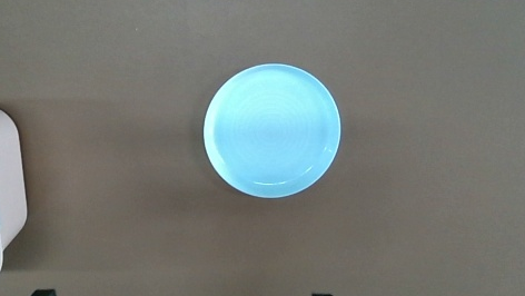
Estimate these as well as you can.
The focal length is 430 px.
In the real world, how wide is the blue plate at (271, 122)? Roughly 183 mm.
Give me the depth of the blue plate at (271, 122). It's roughly 591 mm from the lens.
